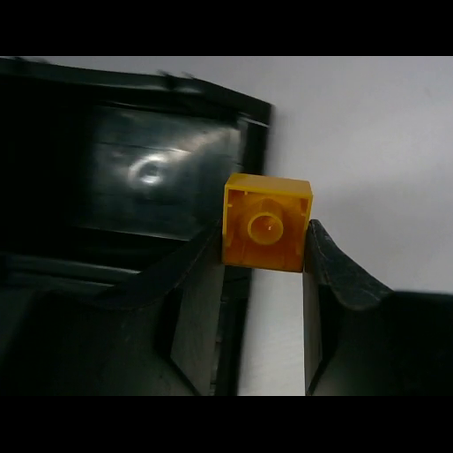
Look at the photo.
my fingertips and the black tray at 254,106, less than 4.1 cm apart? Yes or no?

no

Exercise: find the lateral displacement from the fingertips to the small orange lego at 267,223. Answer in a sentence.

In the left-right direction, the small orange lego at 267,223 is displaced from the claw by 0.4 cm right.

